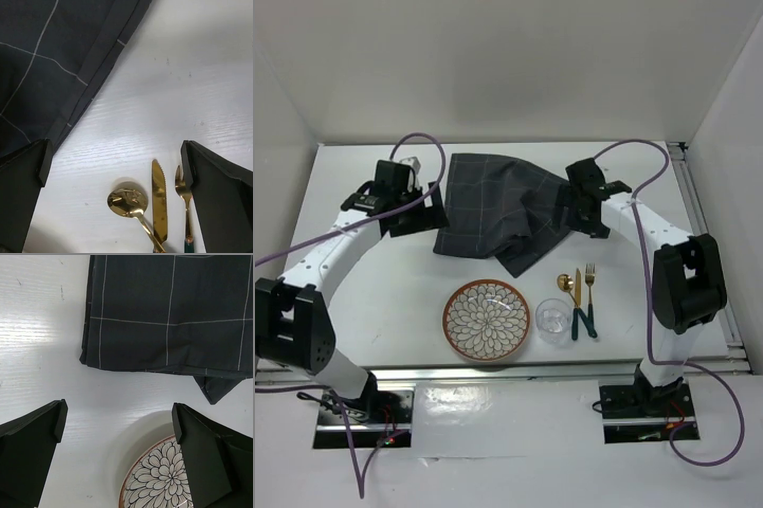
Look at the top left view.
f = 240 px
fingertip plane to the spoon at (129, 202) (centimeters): 1.0
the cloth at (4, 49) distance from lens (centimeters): 20.5
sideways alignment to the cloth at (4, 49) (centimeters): left by 10.0
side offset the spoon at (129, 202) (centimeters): right by 1.0
